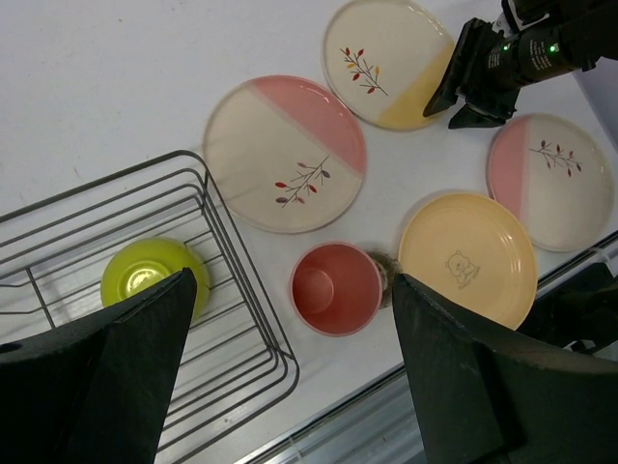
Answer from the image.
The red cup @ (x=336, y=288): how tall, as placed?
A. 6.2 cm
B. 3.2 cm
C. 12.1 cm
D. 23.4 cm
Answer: C. 12.1 cm
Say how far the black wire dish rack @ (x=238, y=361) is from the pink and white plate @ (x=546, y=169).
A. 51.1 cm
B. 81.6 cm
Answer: A. 51.1 cm
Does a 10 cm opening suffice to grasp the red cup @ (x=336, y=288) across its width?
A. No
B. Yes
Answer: B. Yes
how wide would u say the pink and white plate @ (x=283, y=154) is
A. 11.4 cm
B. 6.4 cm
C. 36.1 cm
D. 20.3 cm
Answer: D. 20.3 cm
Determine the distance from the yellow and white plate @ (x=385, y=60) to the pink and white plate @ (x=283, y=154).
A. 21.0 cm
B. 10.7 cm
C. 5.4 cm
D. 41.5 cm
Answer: A. 21.0 cm
